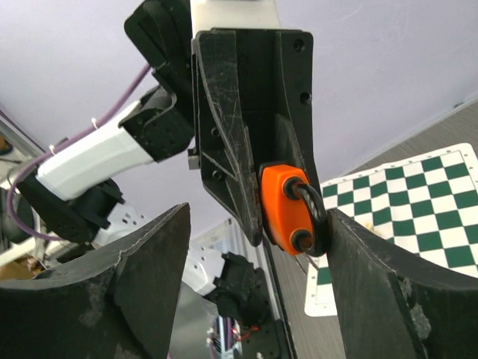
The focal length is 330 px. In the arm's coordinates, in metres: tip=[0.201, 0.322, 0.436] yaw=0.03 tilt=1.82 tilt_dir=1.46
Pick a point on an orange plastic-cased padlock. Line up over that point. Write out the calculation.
Orange plastic-cased padlock: pixel (284, 210)
Where the gripper would land: (276, 243)
Error right in the image ≈ 0.010 m
Error up in the image ≈ 0.008 m
Image right, in the arm's axes = (cos(yaw), sin(yaw)) = (cos(0.03), sin(0.03)) = (1.000, 0.030)
Image up, in the arm's axes = (-sin(yaw), cos(yaw)) = (-0.030, 1.000)
Move = error right · image right + error up · image up = 0.010 · (1.000, 0.030) + 0.008 · (-0.030, 1.000) = (0.010, 0.008) m
Goal = tip + move = (0.201, 0.322) + (0.010, 0.008) = (0.211, 0.330) m
Length of the move = √(0.010² + 0.008²) = 0.013 m
Lined up before the move (within 0.02 m)? 0.013 < 0.02, so yes
